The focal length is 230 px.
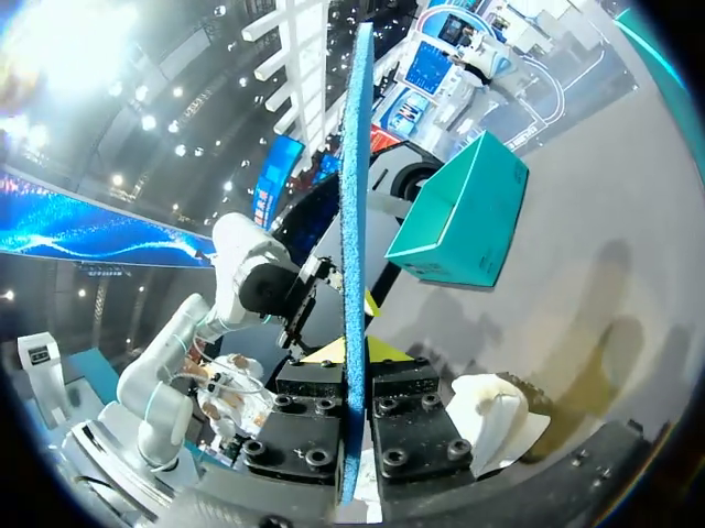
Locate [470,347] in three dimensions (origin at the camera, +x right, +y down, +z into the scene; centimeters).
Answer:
(19.2, 15.8, 34.0)

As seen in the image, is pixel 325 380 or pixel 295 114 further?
pixel 295 114

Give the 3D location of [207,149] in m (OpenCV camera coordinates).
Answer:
(-3.732, -2.620, 4.531)

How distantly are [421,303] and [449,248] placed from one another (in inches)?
12.02

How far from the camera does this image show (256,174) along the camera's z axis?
621.2 centimetres

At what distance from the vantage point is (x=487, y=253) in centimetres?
37.2

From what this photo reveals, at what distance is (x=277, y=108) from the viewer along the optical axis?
5416mm

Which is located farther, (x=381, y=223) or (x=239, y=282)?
(x=381, y=223)

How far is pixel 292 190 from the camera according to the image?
6.463 metres

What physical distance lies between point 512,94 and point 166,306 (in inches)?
408.42

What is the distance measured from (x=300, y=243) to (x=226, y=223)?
93.58 inches

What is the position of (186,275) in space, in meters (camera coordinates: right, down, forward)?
(-4.906, 0.624, 5.408)

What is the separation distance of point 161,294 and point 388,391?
734.9 centimetres

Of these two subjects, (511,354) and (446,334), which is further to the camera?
(446,334)

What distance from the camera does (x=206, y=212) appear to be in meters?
5.590

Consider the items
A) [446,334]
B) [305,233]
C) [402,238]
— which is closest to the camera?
[446,334]

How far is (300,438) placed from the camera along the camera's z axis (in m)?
0.050

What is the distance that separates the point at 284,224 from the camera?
2.605 metres

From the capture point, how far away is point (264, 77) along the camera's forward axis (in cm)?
441.4

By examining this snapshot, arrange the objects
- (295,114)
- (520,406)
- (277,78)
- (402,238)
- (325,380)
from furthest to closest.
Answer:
(295,114), (277,78), (402,238), (520,406), (325,380)

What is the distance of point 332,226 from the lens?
8.525 feet

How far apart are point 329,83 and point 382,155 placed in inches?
231.91

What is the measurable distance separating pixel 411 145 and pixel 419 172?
429 millimetres
